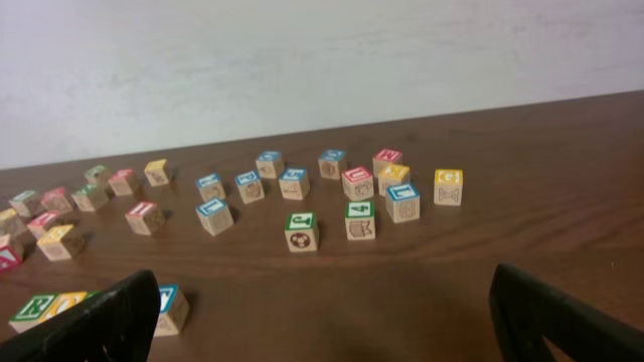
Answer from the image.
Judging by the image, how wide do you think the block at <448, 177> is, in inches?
About 1.1 inches.
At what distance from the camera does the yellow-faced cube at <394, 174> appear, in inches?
Approximately 15.6 inches.
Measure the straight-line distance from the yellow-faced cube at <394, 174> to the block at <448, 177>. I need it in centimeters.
They're about 6.1 centimeters apart.
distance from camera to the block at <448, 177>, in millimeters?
The block at <448, 177> sits about 373 millimeters away.
